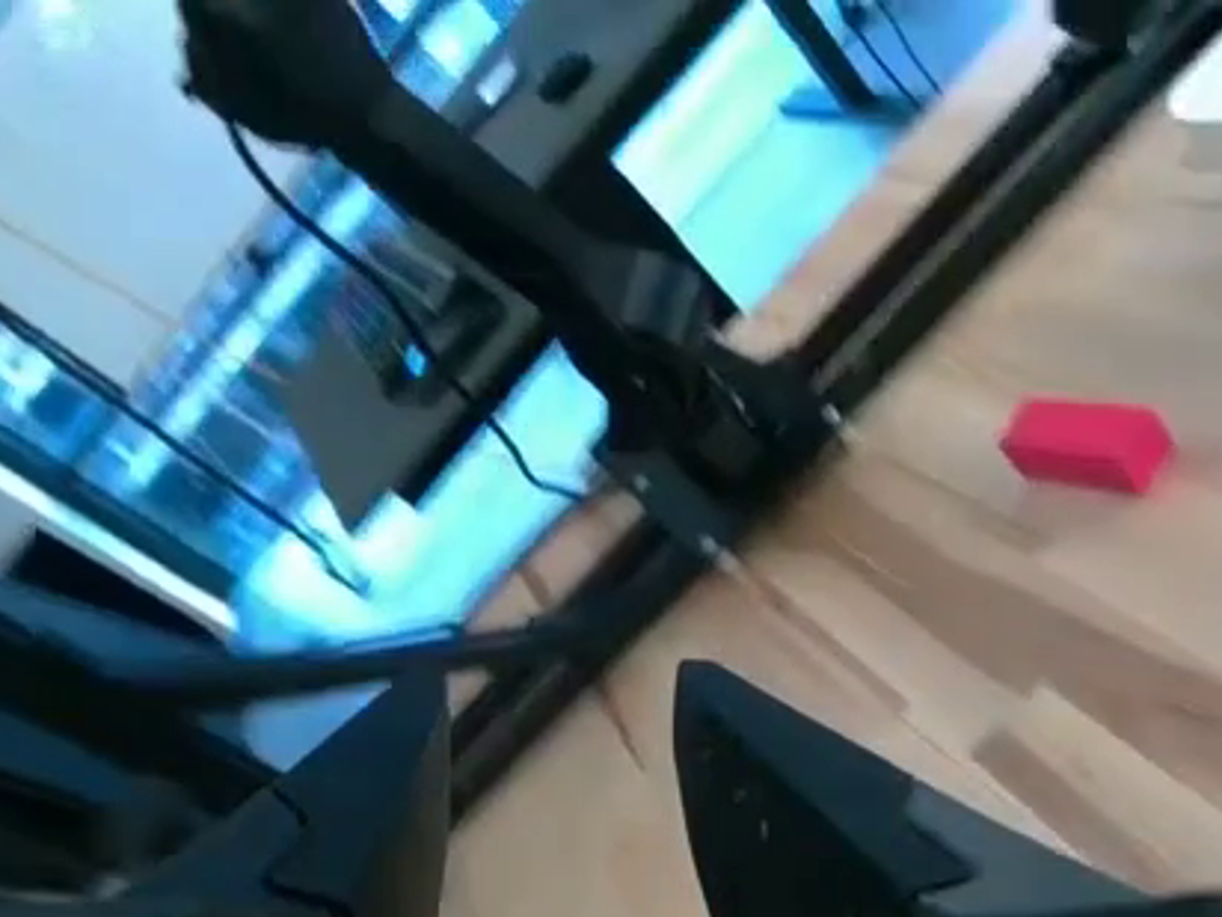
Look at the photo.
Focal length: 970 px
the red block at pixel <1078, 443> physical width: 3.8 centimeters
the red block at pixel <1078, 443> depth (from camera): 43.5 centimeters
